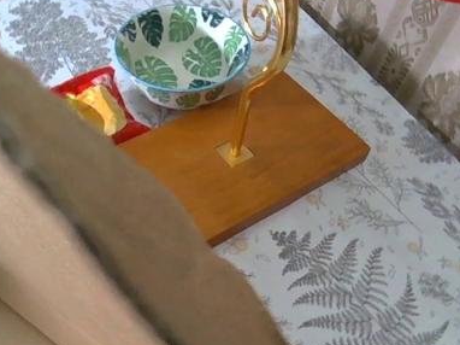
Should the red snack packet be moved right or left so that it lands in the horizontal middle of the photo?
Answer: Right.
For the leaf-patterned bowl at (181, 51) to end up at the red snack packet, does it shift right or left?
Answer: Left.
is the leaf-patterned bowl at (181, 51) more than 0.2 meters across
Yes or no?
Answer: No.
